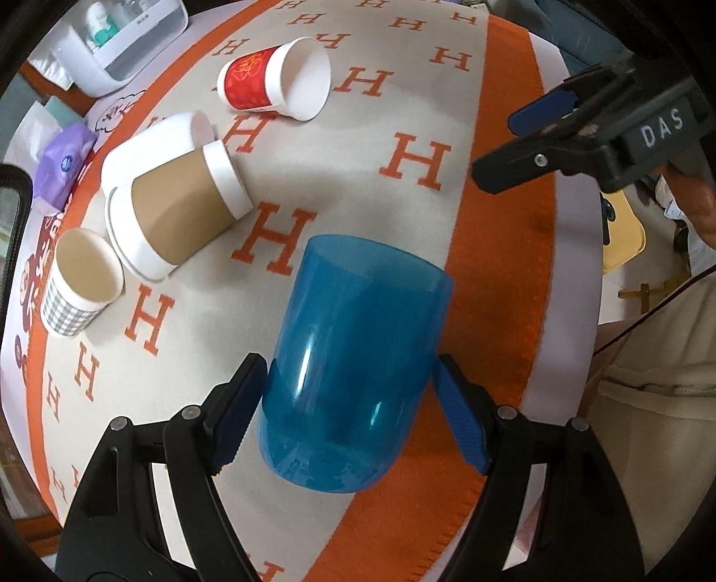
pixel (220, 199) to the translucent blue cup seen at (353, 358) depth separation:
4.8 cm.
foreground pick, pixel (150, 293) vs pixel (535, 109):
Pixel (535, 109).
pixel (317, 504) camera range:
13.4 cm.
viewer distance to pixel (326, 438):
9.0 cm.
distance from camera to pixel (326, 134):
19.6 cm.
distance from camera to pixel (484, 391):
8.5 cm.
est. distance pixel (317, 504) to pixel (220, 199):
19.8 cm.
